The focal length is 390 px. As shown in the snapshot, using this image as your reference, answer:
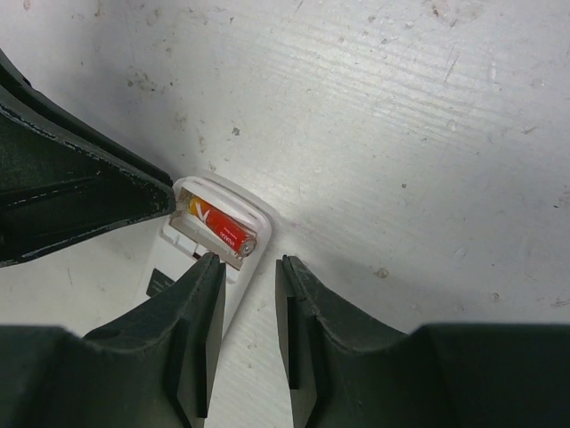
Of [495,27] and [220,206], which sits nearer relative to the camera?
[495,27]

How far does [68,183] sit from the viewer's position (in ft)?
0.521

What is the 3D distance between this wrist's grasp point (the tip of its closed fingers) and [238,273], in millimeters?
36

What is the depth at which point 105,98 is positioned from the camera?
21.4 cm

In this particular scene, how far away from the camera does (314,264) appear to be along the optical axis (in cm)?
18.4

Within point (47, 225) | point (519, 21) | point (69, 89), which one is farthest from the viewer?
point (69, 89)

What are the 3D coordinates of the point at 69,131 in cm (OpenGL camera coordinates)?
(-9.1, 3.5, -15.6)

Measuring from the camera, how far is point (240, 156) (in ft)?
0.619

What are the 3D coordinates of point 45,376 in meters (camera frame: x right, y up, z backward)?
(-0.020, -0.014, -0.031)

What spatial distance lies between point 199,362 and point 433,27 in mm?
144

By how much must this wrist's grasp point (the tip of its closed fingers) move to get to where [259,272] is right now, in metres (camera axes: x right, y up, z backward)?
(0.001, -0.011, -0.044)

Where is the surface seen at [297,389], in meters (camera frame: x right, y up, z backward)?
(0.003, -0.043, -0.096)

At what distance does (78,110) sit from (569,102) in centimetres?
23.9

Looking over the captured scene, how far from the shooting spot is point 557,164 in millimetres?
144

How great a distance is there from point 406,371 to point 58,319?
290 mm

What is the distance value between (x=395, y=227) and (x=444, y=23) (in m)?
0.081

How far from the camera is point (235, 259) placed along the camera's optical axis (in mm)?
179

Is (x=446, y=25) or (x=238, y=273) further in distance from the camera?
(x=238, y=273)

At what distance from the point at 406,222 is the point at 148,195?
11.6 cm

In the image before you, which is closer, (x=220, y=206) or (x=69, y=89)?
(x=220, y=206)

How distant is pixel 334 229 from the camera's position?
17.7 centimetres

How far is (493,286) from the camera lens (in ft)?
0.516

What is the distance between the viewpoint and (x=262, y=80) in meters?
0.179

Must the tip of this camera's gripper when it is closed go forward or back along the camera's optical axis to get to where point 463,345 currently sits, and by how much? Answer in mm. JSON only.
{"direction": "back", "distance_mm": 115}

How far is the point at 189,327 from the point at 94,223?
0.115 meters

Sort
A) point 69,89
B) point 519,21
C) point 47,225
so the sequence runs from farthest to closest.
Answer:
point 69,89 > point 47,225 > point 519,21

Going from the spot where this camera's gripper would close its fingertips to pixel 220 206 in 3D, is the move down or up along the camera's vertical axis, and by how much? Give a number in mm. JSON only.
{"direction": "up", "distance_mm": 21}
